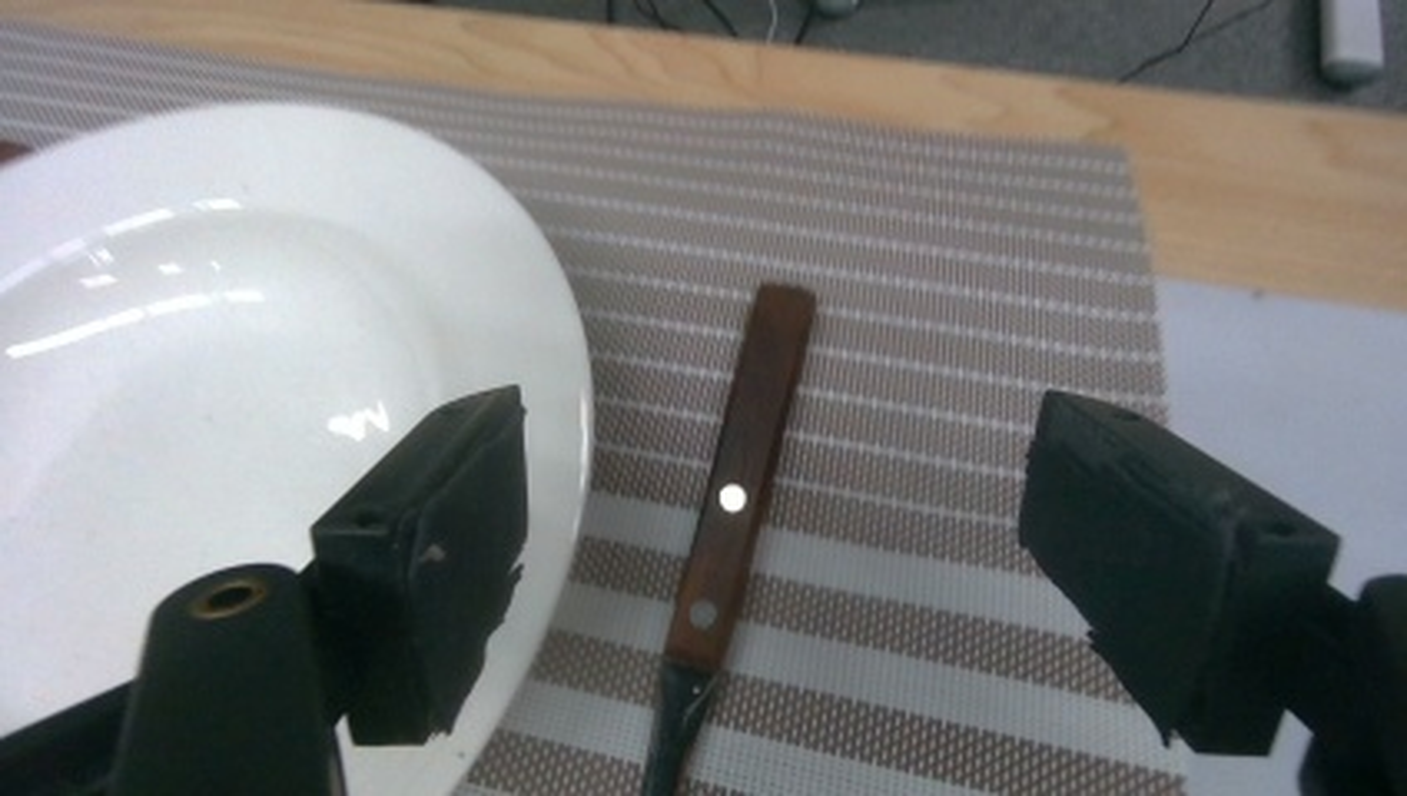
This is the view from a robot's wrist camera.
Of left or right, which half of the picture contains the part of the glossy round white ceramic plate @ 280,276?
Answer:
left
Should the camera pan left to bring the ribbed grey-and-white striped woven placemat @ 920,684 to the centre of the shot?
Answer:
no
